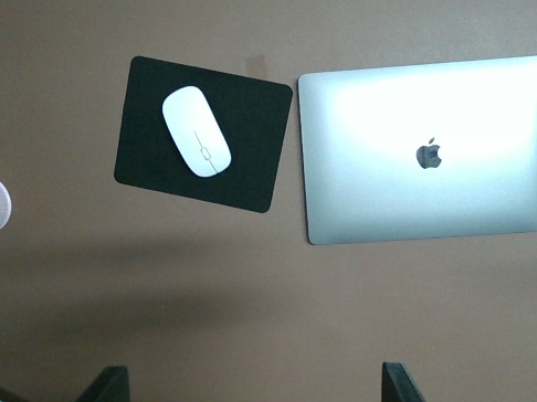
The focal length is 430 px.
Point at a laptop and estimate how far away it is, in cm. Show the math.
Position in the image: (425, 151)
Opposite edges: (425, 65), (436, 237)
Size in the image = √((436 - 425)² + (237 - 65)²) = 172 px
Physical size ≈ 21.0 cm
Depth = focal length · physical size / size in the image = 430 · 21.0 / 172 = 52.5 cm
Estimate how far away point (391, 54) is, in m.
0.514
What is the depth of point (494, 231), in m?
0.532
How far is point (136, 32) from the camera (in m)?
0.527
